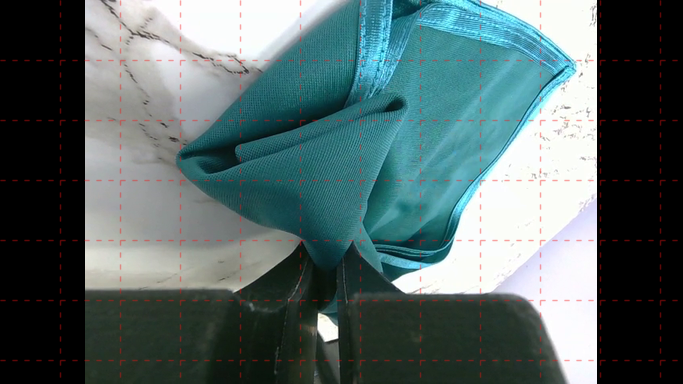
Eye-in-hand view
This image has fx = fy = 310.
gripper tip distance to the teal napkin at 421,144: 2.6 inches
